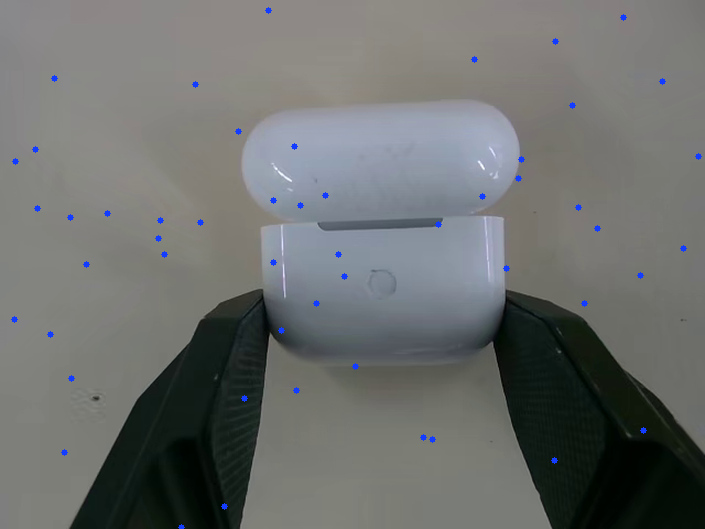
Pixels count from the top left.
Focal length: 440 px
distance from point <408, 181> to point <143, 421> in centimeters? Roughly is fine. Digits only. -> 6
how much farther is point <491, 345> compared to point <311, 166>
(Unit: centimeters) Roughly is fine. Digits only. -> 2
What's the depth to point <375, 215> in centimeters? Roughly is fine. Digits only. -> 8
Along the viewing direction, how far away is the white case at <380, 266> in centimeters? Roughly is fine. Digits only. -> 8
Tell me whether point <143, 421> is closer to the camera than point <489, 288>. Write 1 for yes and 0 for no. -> 1
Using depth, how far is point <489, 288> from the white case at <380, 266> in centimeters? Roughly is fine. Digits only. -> 2
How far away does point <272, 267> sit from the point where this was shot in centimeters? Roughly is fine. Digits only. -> 9
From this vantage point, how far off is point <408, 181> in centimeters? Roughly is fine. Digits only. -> 8
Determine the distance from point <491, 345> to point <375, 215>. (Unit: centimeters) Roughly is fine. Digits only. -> 4
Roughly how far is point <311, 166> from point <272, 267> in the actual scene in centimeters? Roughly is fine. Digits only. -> 2
